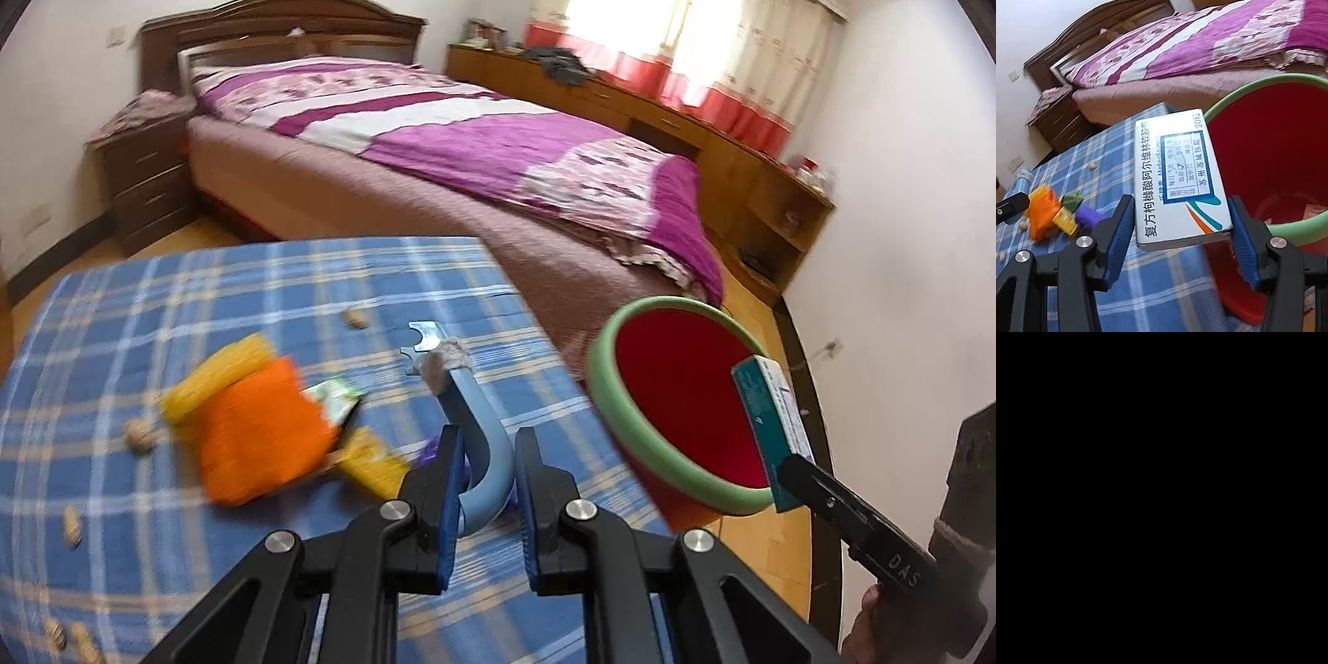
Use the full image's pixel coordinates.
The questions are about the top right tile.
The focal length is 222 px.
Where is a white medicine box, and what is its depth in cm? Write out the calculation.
Location: (1179, 178)
Edge pixels: (1134, 188), (1220, 172)
Apparent size = √((1220 - 1134)² + (188 - 172)²) = 87 px
Real size ≈ 4.9 cm
Distance = focal length × real size / apparent size = 222 × 4.9 / 87 = 12.5 cm
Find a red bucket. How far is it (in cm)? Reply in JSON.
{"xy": [1287, 153], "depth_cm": 36.9}
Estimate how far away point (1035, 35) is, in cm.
162.0
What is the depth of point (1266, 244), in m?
0.073
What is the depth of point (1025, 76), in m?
1.643
